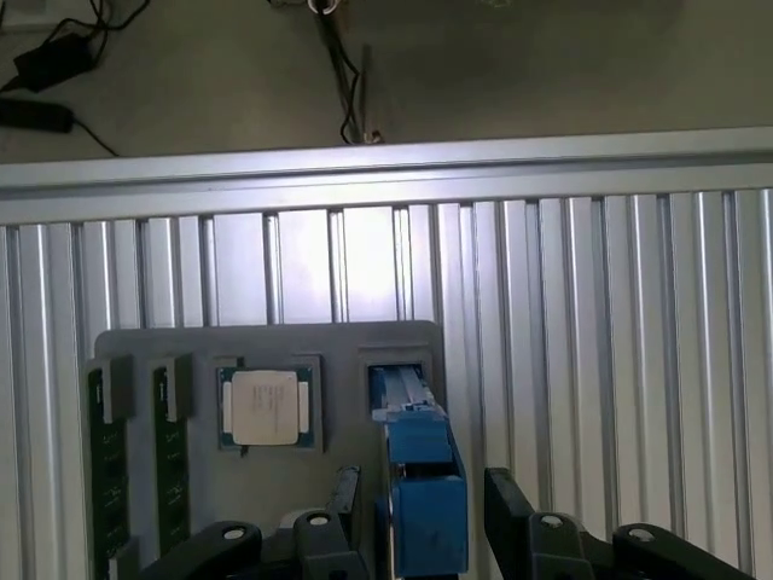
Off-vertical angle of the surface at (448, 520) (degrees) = 84
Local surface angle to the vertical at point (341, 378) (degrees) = 87
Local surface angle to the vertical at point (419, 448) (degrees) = 58
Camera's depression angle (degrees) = 88
